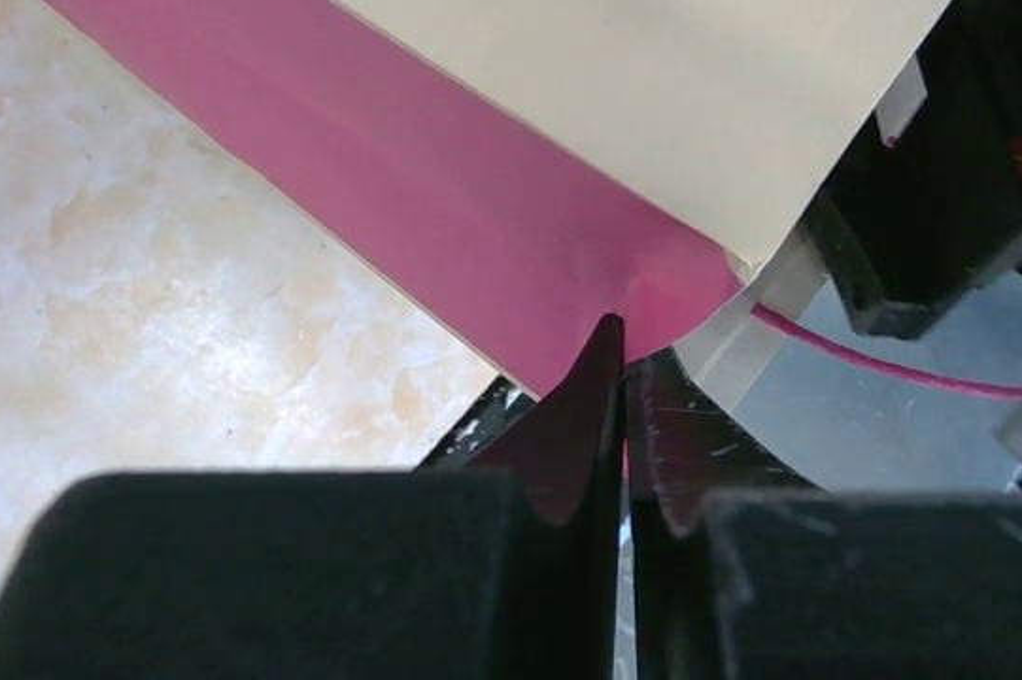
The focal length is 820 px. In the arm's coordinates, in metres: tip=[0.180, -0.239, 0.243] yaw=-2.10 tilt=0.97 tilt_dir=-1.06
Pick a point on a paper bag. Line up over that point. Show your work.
Paper bag: pixel (533, 4)
Spot straight below the gripper: (290, 239)
Offset right in the picture ≈ -0.024 m (as if seen from straight overhead; perspective puts the point's pixel right of the landing spot)
Offset up in the picture ≈ 0.054 m
Picture right, in the arm's axes = (cos(yaw), sin(yaw)) = (cos(-2.10), sin(-2.10)) = (-0.505, -0.863)
Picture up, in the arm's axes = (-sin(yaw), cos(yaw)) = (0.863, -0.505)
Move = offset right × picture right + offset up × picture up = -0.024 × (-0.505, -0.863) + 0.054 × (0.863, -0.505) = (0.059, -0.007) m
Goal = tip + move = (0.180, -0.239) + (0.059, -0.007) = (0.239, -0.246) m
Distance to move = √(0.059² + (-0.007)²) = 0.059 m
Lined up to begin with (within 0.02 m)? 0.059 ≥ 0.02, so no
